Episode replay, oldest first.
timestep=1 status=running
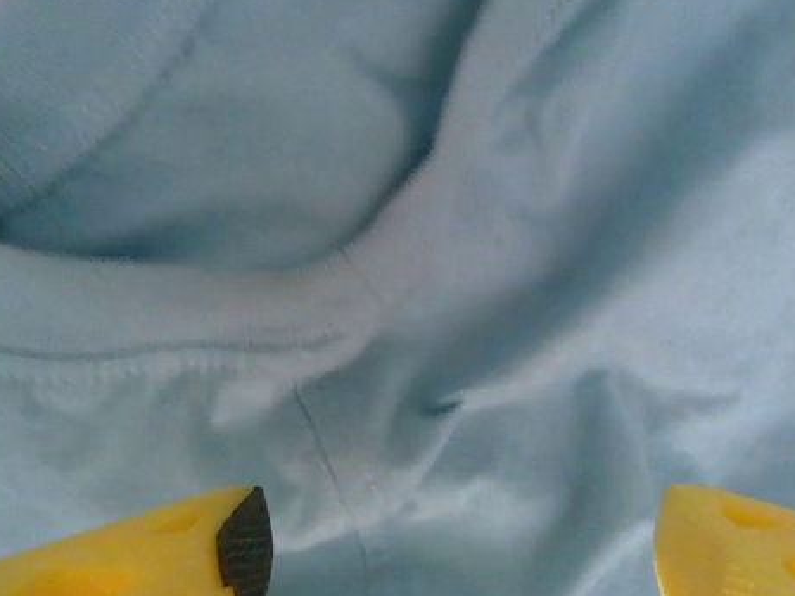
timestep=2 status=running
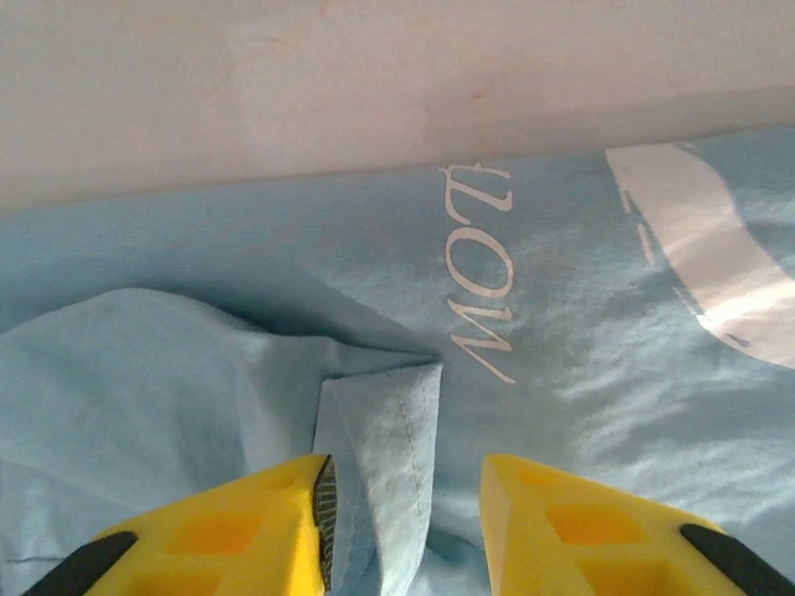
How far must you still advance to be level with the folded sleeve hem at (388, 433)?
1.9 cm.
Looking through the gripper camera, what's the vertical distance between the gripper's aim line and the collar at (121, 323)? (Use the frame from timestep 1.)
0.5 cm up.
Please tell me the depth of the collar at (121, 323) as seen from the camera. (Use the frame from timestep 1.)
13.2 cm.
